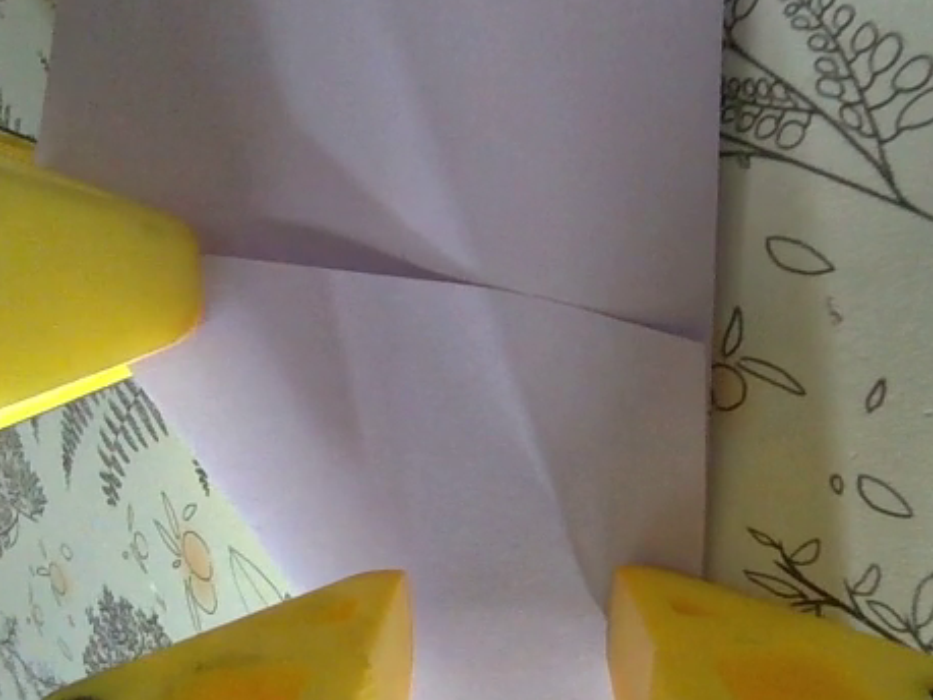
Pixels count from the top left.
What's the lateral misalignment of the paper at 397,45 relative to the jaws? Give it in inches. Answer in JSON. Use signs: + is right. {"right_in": -0.5}
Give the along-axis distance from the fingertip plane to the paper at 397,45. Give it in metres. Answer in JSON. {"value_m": 0.032}
